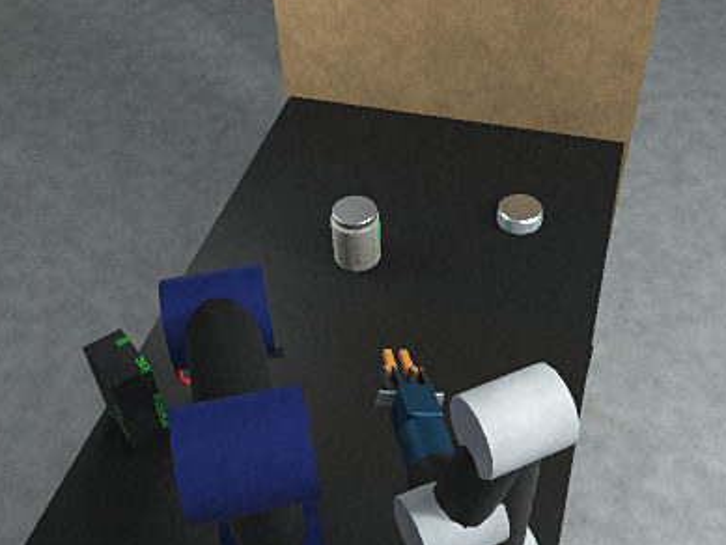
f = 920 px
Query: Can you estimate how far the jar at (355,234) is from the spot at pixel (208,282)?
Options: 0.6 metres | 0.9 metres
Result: 0.6 metres
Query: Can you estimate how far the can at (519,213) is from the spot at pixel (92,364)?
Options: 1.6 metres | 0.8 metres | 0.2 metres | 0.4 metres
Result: 0.8 metres
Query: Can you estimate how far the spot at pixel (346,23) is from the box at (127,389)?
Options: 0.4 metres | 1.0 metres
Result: 1.0 metres
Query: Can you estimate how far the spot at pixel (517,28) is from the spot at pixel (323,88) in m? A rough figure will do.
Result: 0.5 metres
